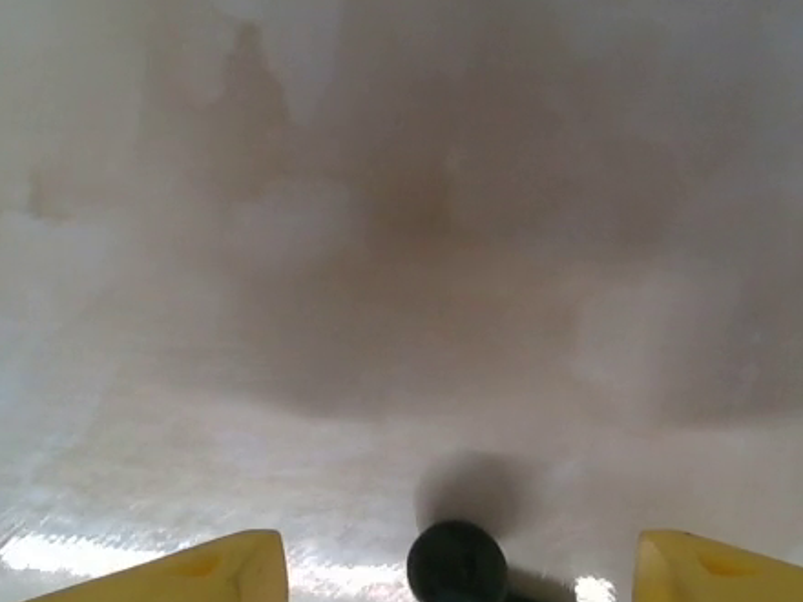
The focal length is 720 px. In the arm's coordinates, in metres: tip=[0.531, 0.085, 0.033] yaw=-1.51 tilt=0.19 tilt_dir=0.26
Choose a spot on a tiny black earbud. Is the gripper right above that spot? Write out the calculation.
Tiny black earbud: at (460, 571)
Where the gripper would land: (464, 487)
Gap right in the picture ~ 0.000 m
Gap up in the picture ~ -0.008 m
Picture right, in the arm's axes = (cos(yaw), sin(yaw)) = (cos(-1.51), sin(-1.51)) = (0.061, -0.998)
Picture up, in the arm's axes = (-sin(yaw), cos(yaw)) = (0.998, 0.061)
Move = gap right * picture right + gap up * picture up = 0.000 * (0.061, -0.998) + (-0.008) * (0.998, 0.061) = (-0.008, 0.000) m
Goal = tip + move = (0.531, 0.085) + (-0.008, 0.000) = (0.523, 0.085) m
Length of the move = sqrt((-0.008)**2 + 0.000**2) = 0.008 m
Lined up (within 0.02 m)? 0.008 < 0.02, so yes
